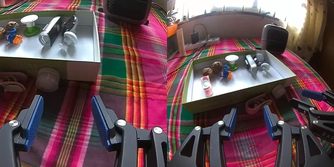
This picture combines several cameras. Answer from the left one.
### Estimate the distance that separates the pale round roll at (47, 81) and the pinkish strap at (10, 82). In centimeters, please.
Approximately 4.9 centimeters.

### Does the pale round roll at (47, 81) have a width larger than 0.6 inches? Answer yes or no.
Yes

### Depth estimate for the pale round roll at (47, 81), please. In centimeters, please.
Somewhere near 14.0 centimeters.

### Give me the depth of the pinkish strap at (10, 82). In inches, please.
About 5.8 inches from the camera.

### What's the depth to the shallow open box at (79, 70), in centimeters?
14.9 centimeters, roughly.

